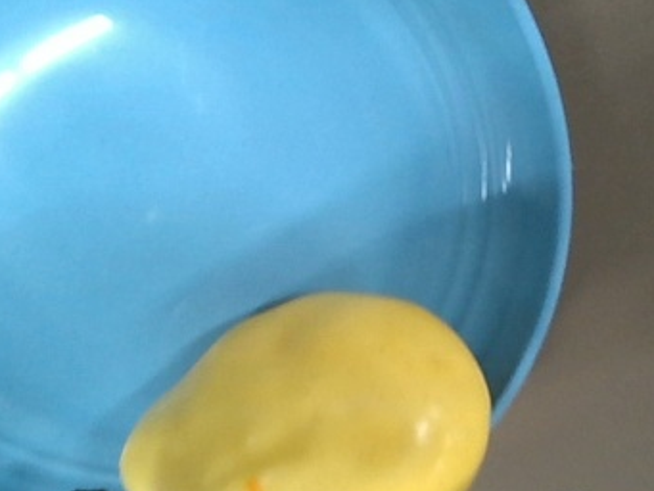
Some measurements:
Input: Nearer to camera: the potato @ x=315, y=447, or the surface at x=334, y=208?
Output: potato @ x=315, y=447
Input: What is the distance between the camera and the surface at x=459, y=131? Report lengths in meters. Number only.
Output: 0.177
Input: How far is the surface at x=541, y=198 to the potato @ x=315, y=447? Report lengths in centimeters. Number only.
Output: 7.7
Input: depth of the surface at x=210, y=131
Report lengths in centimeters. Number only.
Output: 18.3
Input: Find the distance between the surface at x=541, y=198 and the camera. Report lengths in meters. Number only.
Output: 0.172
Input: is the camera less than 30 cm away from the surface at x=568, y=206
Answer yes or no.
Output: Yes.
